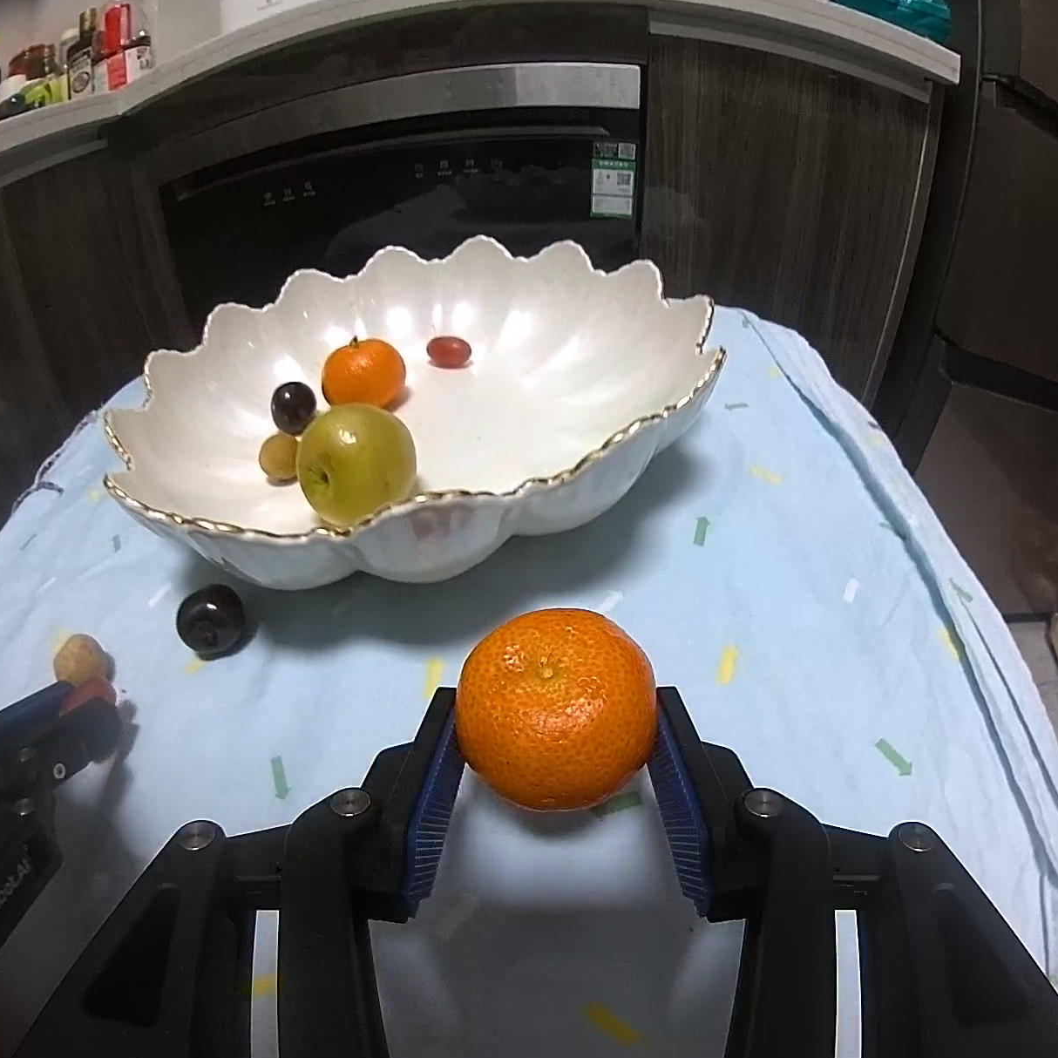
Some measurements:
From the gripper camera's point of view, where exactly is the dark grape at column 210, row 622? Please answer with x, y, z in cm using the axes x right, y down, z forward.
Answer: (-12.4, 2.4, 16.3)
